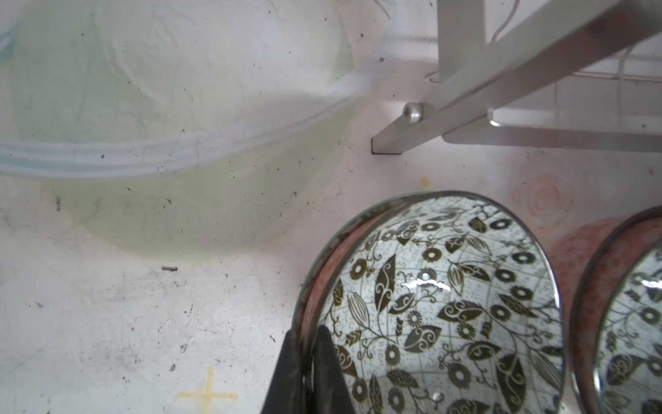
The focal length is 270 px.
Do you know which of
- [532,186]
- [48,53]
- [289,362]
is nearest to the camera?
[289,362]

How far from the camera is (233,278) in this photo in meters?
0.155

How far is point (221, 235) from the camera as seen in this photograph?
153 millimetres

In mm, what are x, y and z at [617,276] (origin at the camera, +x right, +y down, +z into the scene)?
(115, 26, 120)

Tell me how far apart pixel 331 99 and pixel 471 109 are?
0.289 ft

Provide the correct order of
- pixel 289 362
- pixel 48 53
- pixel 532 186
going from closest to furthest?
pixel 289 362 < pixel 48 53 < pixel 532 186

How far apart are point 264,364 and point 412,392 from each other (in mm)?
82

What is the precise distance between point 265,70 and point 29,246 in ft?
0.532

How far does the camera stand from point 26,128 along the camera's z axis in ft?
0.432

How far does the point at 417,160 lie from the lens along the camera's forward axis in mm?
177

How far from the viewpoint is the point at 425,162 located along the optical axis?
7.01 inches

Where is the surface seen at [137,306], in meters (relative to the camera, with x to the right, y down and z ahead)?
(-0.110, 0.053, 0.144)

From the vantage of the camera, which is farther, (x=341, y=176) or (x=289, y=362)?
(x=341, y=176)

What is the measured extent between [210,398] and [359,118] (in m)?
0.180

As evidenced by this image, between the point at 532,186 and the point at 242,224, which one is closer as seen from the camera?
the point at 242,224

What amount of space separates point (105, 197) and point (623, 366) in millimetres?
257

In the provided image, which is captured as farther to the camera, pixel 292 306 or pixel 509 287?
pixel 292 306

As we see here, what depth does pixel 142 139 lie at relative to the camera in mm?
144

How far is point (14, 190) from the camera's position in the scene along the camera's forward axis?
13.1cm

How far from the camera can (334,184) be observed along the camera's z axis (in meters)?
0.166

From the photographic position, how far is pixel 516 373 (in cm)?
13.3

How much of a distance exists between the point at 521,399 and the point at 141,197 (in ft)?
0.691

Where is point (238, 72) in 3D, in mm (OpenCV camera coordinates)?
(-57, -77, 154)
